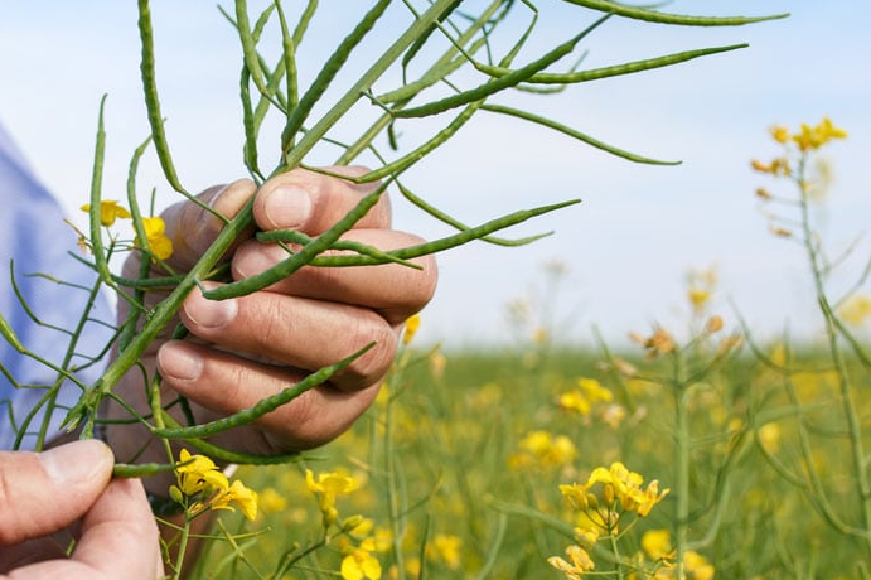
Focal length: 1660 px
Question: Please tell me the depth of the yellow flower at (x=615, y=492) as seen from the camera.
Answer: I'd say 0.624 m.

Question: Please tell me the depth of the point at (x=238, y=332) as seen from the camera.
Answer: I'd say 0.590 m.

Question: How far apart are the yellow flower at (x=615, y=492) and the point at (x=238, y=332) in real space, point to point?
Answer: approx 0.156 m

